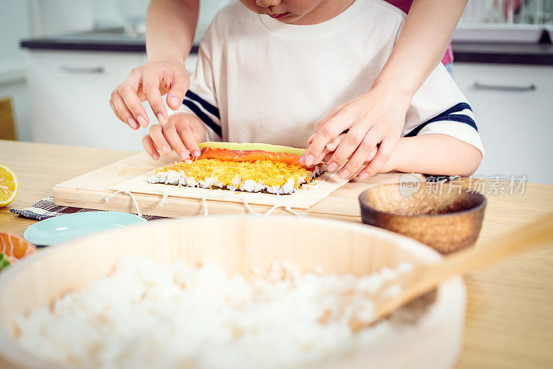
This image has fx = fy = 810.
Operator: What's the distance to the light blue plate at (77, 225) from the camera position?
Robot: 35 inches
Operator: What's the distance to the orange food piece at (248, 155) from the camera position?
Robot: 43 inches
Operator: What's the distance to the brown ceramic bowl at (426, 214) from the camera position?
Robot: 32 inches
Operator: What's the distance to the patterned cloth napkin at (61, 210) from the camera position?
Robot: 39 inches
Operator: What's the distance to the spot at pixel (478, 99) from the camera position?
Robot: 68 inches
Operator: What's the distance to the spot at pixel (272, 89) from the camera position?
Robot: 50 inches
